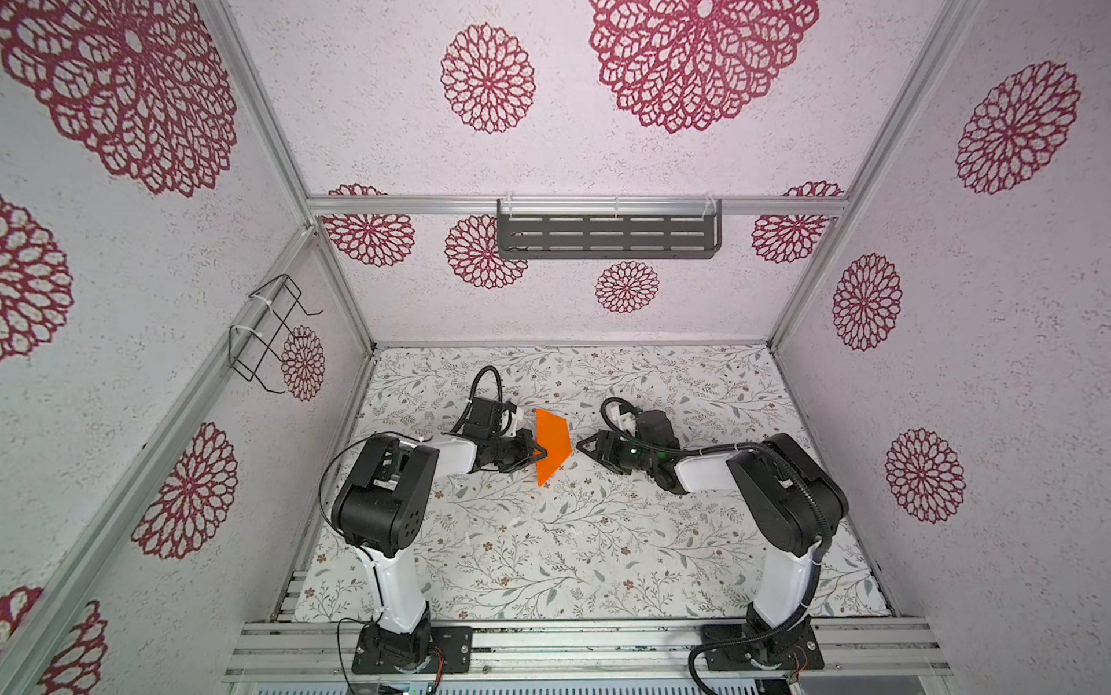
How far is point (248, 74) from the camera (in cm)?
75.1
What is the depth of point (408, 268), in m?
1.090
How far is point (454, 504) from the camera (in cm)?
93.2
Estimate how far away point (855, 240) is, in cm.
97.3
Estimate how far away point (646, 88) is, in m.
0.797
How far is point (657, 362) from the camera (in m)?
1.201
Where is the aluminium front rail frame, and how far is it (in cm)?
(265, 650), 76.5 cm
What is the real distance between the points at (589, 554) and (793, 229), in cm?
87.7
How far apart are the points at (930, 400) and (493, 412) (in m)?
0.806
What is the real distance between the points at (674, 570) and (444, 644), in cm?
44.6
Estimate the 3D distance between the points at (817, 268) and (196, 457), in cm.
133.3
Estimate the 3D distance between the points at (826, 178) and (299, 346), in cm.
120.9
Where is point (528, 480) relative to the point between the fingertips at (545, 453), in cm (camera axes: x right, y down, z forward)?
-3.8, 6.2, 0.1
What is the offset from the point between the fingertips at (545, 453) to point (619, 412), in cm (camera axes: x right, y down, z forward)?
16.2, -9.7, -3.6
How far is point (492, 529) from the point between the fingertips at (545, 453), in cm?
19.6
